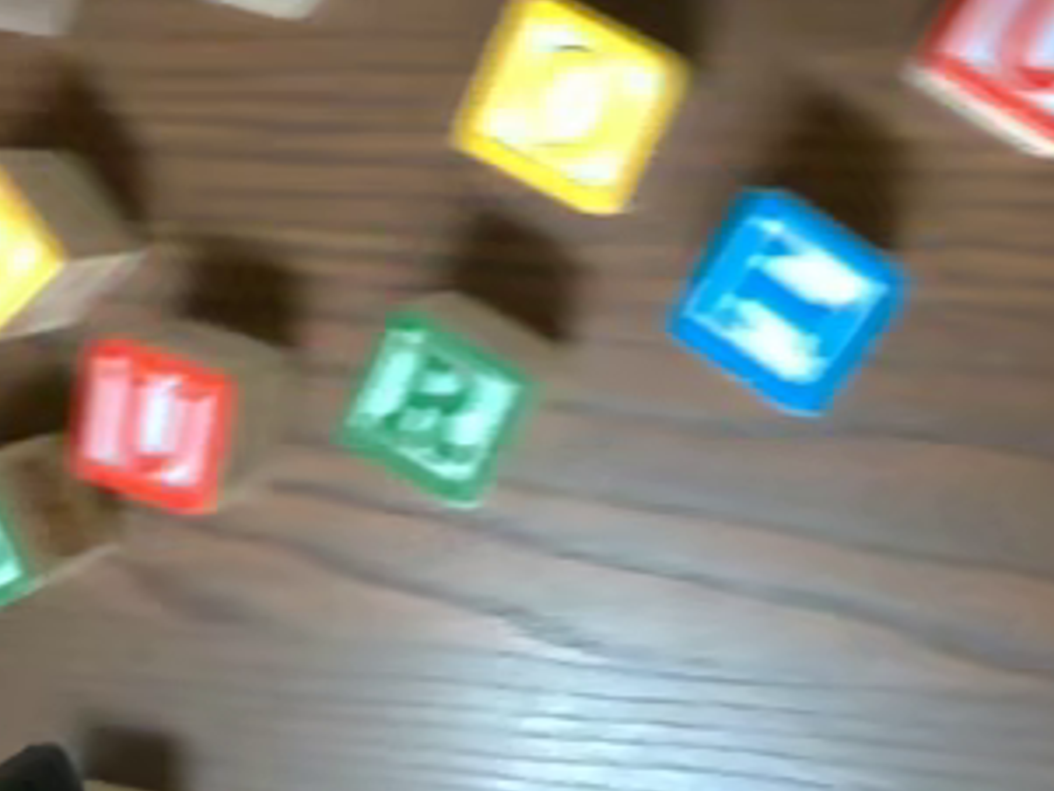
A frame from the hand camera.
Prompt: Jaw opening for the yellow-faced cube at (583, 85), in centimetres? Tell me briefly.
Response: Just about 3.4 cm.

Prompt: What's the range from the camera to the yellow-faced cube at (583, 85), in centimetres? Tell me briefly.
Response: Maybe 19.6 cm.

